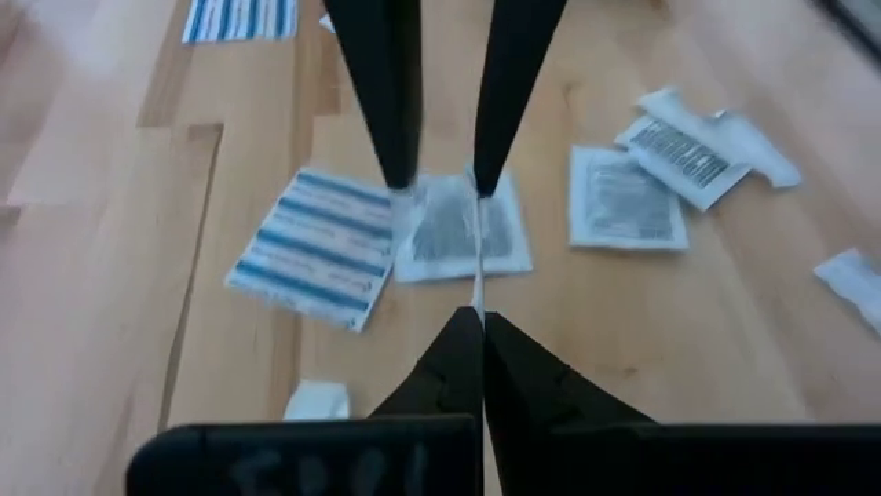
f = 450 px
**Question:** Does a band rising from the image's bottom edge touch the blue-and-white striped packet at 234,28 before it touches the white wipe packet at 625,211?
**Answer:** no

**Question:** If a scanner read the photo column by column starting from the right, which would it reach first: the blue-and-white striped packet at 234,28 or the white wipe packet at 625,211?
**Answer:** the white wipe packet

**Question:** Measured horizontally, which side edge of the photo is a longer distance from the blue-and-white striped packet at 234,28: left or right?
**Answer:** right

